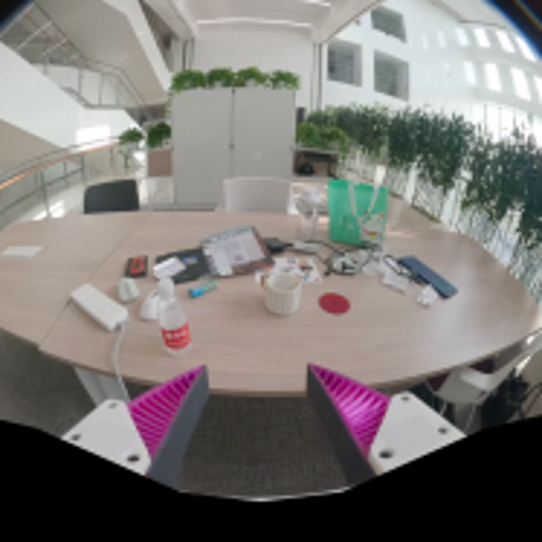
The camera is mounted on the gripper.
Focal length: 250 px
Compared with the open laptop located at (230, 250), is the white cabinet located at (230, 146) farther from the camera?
Yes

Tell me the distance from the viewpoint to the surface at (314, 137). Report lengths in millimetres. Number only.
2953

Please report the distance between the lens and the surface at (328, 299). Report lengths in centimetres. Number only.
69.6

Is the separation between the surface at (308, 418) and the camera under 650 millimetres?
No

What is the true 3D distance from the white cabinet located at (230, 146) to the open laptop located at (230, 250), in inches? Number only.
96.8

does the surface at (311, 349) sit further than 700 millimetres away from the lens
No

